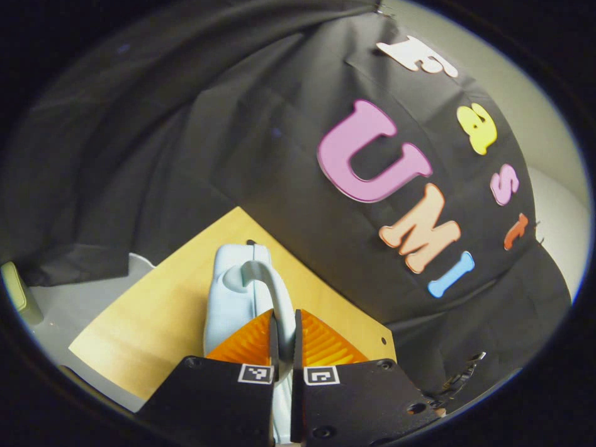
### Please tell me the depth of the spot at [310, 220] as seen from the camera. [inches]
27.1 inches

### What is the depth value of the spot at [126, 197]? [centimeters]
54.7 centimeters

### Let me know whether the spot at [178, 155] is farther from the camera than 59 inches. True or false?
false

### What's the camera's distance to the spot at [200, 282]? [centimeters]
39.4 centimeters

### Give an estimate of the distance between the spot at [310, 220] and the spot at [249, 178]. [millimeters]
267 millimeters

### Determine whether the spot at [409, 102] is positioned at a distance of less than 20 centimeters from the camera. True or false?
false

